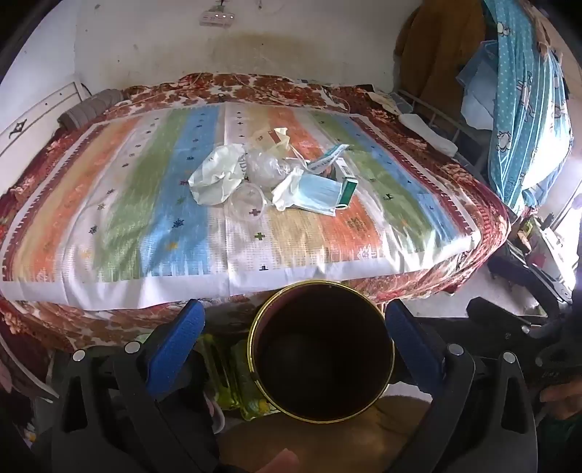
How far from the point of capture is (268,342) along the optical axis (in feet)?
1.70

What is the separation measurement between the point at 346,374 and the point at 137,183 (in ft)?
2.11

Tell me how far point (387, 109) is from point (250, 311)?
1.32 meters

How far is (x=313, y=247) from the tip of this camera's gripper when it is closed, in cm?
24.8

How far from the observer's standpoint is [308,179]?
1.359ft

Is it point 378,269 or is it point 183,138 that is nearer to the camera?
point 378,269

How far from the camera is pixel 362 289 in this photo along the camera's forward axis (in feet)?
1.44

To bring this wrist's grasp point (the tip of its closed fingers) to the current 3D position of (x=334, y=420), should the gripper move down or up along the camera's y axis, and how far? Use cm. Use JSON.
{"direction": "down", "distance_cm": 22.4}

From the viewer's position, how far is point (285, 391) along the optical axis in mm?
442

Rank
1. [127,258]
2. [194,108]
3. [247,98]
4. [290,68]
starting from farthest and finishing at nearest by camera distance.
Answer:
1. [290,68]
2. [247,98]
3. [194,108]
4. [127,258]

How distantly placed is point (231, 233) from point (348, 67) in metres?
1.38

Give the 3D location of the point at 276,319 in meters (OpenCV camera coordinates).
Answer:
(-0.036, 0.160, 0.433)

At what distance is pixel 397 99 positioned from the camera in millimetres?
1141

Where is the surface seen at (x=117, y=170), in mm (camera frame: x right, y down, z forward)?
(-464, -185, 429)

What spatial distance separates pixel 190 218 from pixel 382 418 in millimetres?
527

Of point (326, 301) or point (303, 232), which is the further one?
point (326, 301)

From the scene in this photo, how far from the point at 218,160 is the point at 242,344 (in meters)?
0.47

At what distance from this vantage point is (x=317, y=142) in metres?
0.67

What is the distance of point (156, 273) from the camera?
0.29 m

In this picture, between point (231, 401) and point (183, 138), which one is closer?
point (231, 401)

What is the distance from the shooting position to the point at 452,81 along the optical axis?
73.0 cm

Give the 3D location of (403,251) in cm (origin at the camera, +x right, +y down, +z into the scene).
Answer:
(23.3, 2.4, 43.6)

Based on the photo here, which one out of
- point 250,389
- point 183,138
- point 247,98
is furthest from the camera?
point 247,98

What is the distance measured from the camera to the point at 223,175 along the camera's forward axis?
381 millimetres

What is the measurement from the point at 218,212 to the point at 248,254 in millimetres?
106

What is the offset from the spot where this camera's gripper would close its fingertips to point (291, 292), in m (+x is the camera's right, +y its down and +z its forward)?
(-0.005, 0.054, 0.244)

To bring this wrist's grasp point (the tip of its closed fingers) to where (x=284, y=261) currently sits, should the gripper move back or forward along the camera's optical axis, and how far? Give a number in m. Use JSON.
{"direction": "forward", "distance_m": 0.226}
